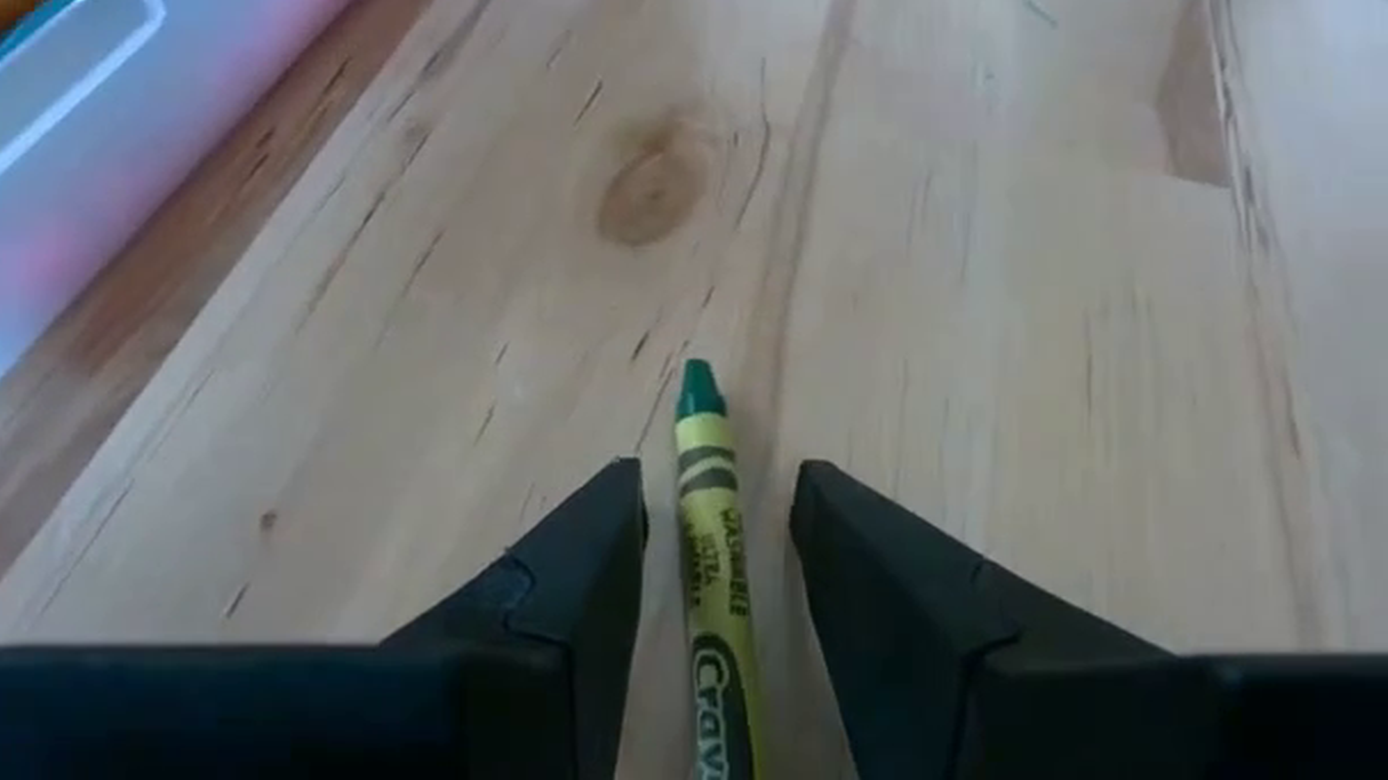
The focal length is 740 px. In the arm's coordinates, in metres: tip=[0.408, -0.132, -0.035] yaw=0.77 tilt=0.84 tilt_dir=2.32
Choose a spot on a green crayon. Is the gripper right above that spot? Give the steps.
Green crayon: at (705, 451)
Going straight down, the gripper lands at: (730, 503)
Gap right in the image ≈ -0.004 m
Gap up in the image ≈ 0.008 m
Image right, in the arm's axes = (cos(yaw), sin(yaw)) = (cos(0.77), sin(0.77)) = (0.718, 0.696)
Image up, in the arm's axes = (-sin(yaw), cos(yaw)) = (-0.696, 0.718)
Move = gap right · image right + gap up · image up = -0.004 · (0.718, 0.696) + 0.008 · (-0.696, 0.718) = (-0.008, 0.003) m
Target = tip + move = (0.408, -0.132) + (-0.008, 0.003) = (0.400, -0.129) m
Distance to move = √((-0.008)² + 0.003²) = 0.009 m
Lined up (within 0.02 m)? 0.009 < 0.02, so yes
